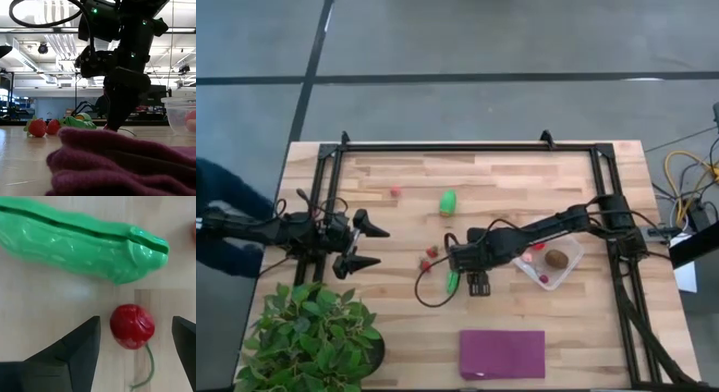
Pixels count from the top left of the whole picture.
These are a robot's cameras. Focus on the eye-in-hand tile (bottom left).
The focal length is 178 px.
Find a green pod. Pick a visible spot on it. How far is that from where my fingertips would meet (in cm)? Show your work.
Where the fingertips would meet: at (142, 324), depth ≈ 10.9 cm
Green pod: at (68, 242), depth ≈ 8.3 cm
Ahead = object depth - fingertip depth = 8.3 - 10.9 = -2.6 cm
Right of the fingertips ≈ -3.7 cm
Down from the fingertips ≈ -4.3 cm
Straight-line distance = √(ahead² + right² + down²) = √((-2.6)² + (-3.7)² + (-4.3)²) = 6.2 cm
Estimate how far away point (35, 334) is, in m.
0.112
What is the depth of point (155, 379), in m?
0.120
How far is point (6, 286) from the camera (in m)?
0.109
